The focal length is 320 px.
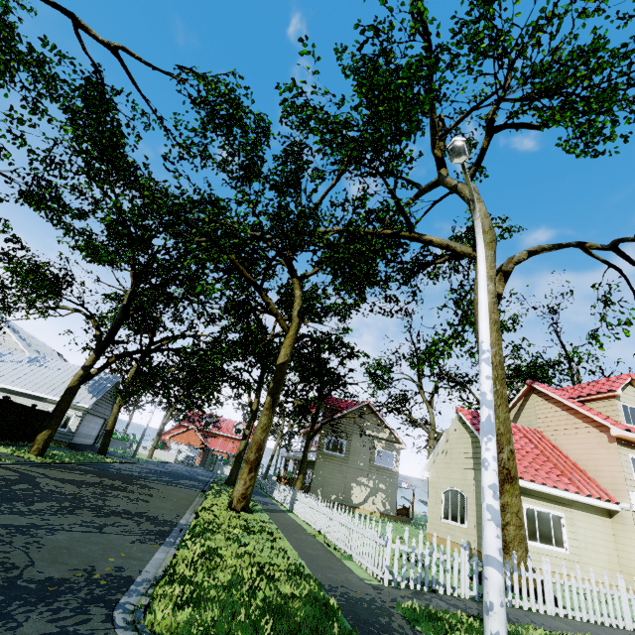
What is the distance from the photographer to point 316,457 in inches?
1114

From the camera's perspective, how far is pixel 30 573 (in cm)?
393

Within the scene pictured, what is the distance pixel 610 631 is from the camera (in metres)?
7.29

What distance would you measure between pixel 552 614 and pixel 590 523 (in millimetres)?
8594

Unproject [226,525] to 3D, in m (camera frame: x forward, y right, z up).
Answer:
(9.05, -2.59, -5.92)

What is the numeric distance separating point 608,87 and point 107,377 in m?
39.6

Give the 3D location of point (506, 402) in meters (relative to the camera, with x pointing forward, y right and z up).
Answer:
(11.02, 6.56, -2.94)

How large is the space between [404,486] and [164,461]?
31095 mm

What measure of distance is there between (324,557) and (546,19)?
71.8ft

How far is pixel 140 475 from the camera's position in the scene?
18.3 meters

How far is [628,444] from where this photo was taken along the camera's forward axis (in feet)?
47.5

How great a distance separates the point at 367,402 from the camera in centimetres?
3125

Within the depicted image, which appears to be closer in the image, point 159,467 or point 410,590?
point 410,590

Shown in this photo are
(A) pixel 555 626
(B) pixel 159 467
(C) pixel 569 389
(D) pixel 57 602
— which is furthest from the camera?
(B) pixel 159 467

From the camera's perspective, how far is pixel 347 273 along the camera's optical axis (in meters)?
20.5

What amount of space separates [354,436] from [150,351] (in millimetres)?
19733

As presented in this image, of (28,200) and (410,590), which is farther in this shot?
(28,200)

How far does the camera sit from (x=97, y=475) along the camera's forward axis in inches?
558

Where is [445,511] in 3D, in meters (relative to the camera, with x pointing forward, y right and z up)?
(16.39, 6.63, -10.01)

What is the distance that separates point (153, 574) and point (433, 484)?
55.4 ft

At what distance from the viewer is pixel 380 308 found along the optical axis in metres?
19.6

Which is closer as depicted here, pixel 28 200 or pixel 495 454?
pixel 495 454

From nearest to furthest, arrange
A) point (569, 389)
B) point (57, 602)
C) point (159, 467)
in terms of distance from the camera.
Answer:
point (57, 602)
point (569, 389)
point (159, 467)
